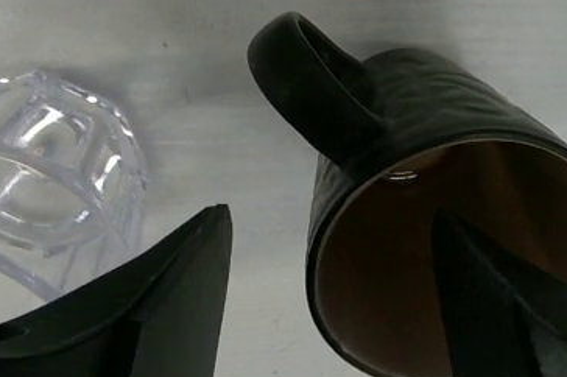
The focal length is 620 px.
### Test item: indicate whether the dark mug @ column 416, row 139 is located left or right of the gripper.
Right

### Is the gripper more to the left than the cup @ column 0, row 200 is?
Nope

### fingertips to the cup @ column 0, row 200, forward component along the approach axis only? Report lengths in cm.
Roughly 2.8 cm

